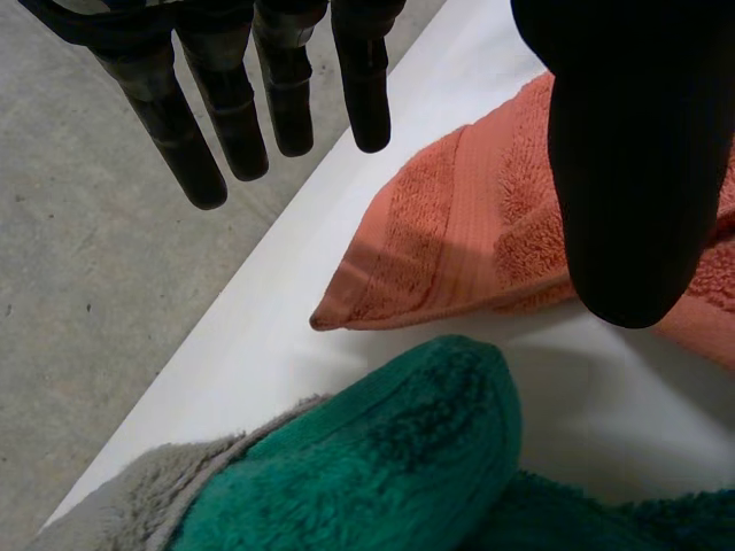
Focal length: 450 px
Where along the depth axis is the point at (225, 250), counting from the camera? A rough figure will do. Use a full sentence. Answer: From the viewpoint of this photo, the point at (225, 250) is 544 mm away.
Depth estimate for the point at (123, 418), please. A rough figure will do. Use a full sentence. Answer: The camera is separated from the point at (123, 418) by 482 mm.
Has the point at (91, 74) got more than 200 mm of space between it and the camera? Reply YES or NO. Answer: YES
Estimate the camera's range to the point at (293, 225). A rough figure will do. Use a full sentence. Answer: The distance from the camera to the point at (293, 225) comes out to 496 mm.
how far away is the point at (54, 478) from the camera in this shot
A rough figure will do. Use a full sentence. Answer: The camera is separated from the point at (54, 478) by 449 mm.
Looking at this photo, what's the depth of the point at (427, 35)? A rough figure will do. Use a full sentence. Answer: The image puts the point at (427, 35) at a depth of 663 mm.
